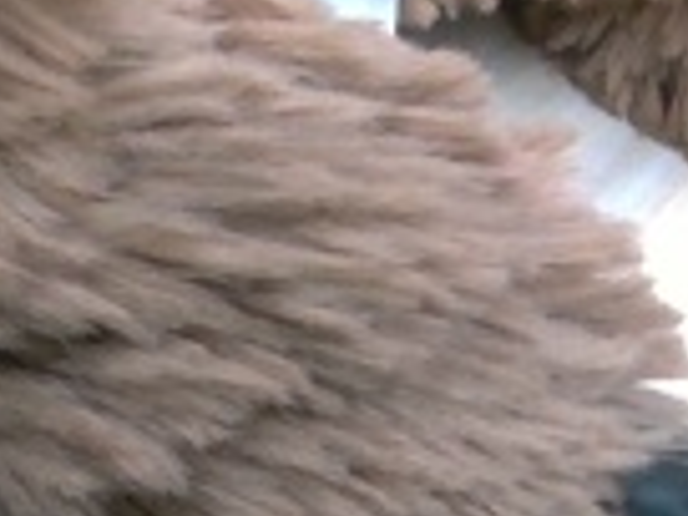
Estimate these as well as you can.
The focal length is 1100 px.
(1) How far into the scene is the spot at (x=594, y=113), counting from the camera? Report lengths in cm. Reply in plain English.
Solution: The depth of the spot at (x=594, y=113) is 16.8 cm.
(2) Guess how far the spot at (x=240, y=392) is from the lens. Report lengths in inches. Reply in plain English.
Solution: The depth of the spot at (x=240, y=392) is 2.3 in.
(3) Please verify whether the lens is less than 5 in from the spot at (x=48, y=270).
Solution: yes
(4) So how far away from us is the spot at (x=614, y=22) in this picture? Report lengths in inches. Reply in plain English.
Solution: In this image, the depth of the spot at (x=614, y=22) is roughly 6.4 in.
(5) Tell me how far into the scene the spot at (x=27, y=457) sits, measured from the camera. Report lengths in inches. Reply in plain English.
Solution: The spot at (x=27, y=457) is at a depth of 2.3 in.
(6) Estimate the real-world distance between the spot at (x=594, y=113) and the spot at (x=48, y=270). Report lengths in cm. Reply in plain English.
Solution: Between the spot at (x=594, y=113) and the spot at (x=48, y=270), the distance is 12.4 cm.
